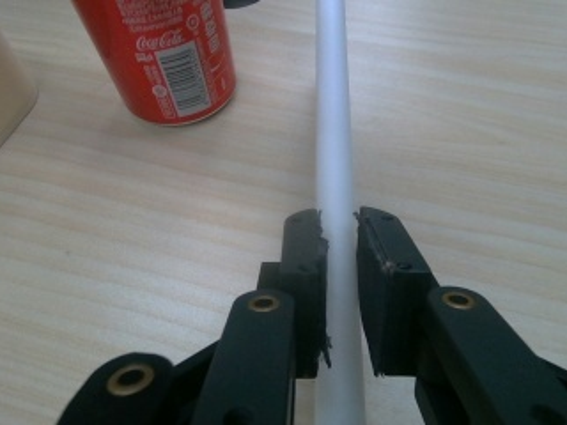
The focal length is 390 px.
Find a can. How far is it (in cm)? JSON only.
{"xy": [160, 39], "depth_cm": 14.3}
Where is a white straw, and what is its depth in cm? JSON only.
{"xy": [341, 404], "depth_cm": 8.0}
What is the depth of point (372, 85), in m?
0.198
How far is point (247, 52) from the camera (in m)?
0.213
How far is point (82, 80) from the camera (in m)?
0.203
